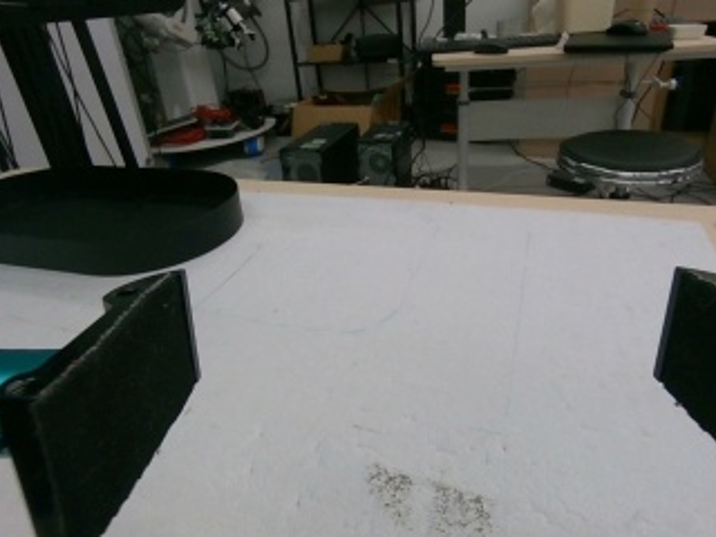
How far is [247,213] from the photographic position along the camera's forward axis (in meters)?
0.452

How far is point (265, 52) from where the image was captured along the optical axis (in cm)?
326.5

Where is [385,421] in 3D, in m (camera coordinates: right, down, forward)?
(0.013, 0.070, 0.223)

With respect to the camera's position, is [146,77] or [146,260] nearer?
[146,260]

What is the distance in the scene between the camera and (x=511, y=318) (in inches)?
11.10

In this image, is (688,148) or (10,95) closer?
(688,148)

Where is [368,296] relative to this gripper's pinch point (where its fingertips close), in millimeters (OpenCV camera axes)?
(-6, 12, 204)

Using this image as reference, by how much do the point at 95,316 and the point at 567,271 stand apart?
314 mm

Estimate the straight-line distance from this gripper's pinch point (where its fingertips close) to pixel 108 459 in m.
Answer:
0.068

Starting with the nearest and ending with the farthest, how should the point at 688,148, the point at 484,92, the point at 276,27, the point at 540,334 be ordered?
the point at 540,334 < the point at 688,148 < the point at 484,92 < the point at 276,27

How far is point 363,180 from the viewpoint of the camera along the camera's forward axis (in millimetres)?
1894

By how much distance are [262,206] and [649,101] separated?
2115mm

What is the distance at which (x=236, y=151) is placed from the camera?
9.944 feet

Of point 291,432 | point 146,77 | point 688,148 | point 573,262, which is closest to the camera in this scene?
point 291,432

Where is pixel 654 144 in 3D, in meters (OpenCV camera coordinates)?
(0.712, -0.299, 1.140)

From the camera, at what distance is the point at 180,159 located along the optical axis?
2.855 metres

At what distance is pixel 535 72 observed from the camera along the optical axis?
222.9 cm

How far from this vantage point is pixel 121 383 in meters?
0.068

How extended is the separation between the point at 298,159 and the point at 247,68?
197.2 cm

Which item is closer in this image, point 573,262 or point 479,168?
point 573,262

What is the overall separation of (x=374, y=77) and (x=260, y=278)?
9.916 feet

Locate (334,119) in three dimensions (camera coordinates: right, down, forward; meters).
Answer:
(-0.125, -0.798, 2.611)

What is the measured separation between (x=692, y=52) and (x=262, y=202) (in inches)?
49.52

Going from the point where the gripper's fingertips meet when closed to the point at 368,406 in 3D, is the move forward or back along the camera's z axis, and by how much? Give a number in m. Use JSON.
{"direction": "forward", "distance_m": 0.120}

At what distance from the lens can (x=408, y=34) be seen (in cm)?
303.5

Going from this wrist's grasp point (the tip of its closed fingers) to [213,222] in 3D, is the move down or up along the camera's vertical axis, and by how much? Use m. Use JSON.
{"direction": "up", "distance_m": 0.043}

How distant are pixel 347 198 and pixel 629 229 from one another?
0.793ft
